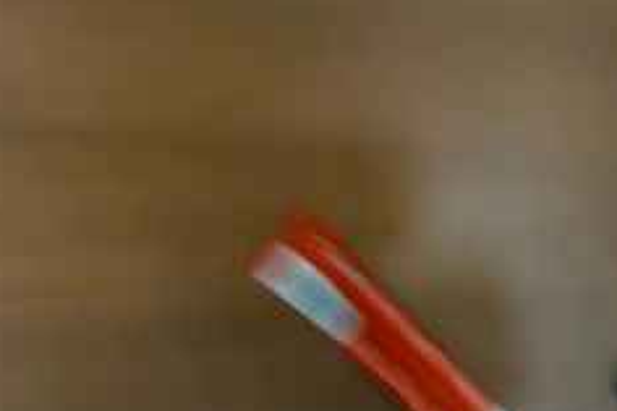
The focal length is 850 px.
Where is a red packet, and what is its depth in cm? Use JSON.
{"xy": [309, 270], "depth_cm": 31.7}
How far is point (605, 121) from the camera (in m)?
0.403
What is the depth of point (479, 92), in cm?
36.0
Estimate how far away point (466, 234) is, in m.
0.359
